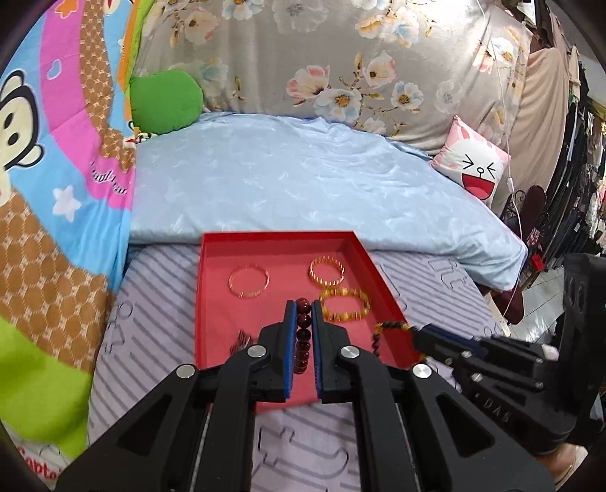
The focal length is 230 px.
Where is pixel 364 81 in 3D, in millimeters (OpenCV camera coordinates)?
(276, -738, 826)

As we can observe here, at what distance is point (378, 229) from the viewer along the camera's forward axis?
0.429 meters

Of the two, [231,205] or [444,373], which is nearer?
[444,373]

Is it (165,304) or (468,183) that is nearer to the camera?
(165,304)

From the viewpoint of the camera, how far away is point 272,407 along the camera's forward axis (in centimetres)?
19.9

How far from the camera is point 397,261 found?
41.6cm

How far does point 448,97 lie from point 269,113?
0.902 metres

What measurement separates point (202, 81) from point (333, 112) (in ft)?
2.032

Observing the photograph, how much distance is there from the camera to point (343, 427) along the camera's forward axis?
0.627 ft

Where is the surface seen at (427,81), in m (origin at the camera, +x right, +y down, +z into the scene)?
(0.594, -0.786, 0.788)

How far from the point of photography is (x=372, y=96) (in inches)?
34.99

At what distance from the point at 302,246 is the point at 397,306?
0.573ft

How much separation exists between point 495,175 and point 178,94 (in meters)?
1.422

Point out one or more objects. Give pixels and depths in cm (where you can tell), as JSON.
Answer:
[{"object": "dark red bead bracelet", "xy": [303, 333]}, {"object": "pink cartoon pillow", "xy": [474, 167], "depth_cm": 83.1}, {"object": "red tray", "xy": [273, 236], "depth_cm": 34.8}, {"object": "pale blue quilt", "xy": [303, 182], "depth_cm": 51.2}]

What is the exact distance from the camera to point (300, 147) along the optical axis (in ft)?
2.309

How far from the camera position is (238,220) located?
367mm

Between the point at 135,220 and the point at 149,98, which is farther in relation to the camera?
the point at 149,98

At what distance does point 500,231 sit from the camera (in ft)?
2.088
